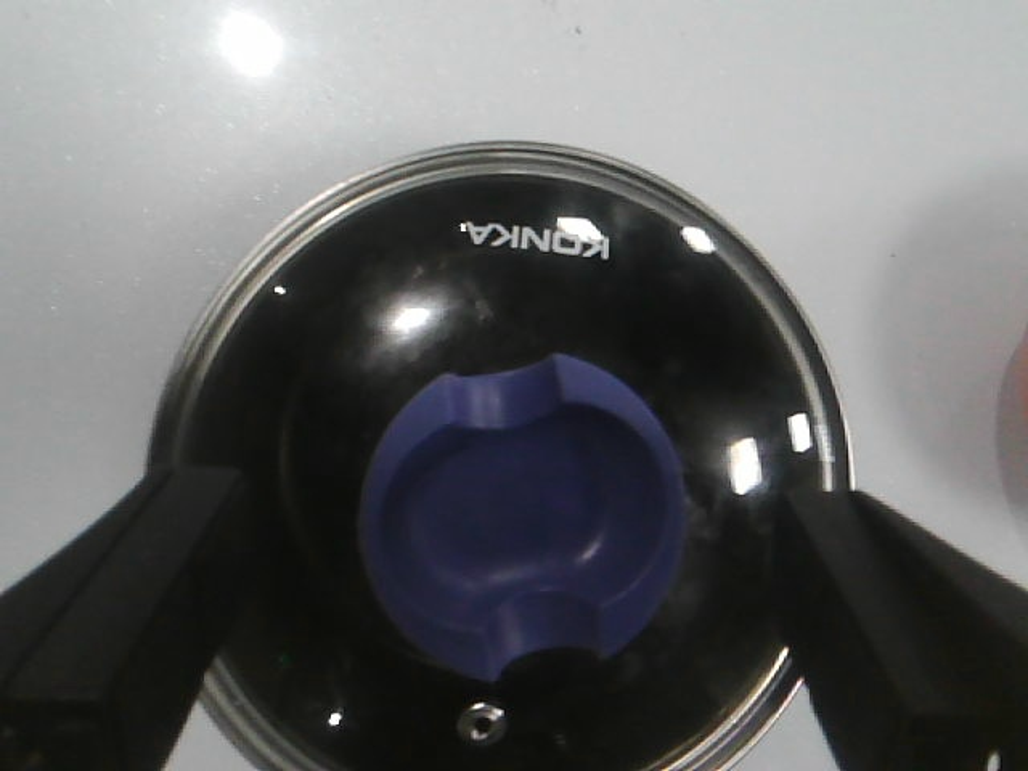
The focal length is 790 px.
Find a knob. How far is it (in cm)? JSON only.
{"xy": [514, 530], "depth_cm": 14.8}
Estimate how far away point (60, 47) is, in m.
0.28
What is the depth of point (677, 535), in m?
0.15
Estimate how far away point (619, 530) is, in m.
0.15
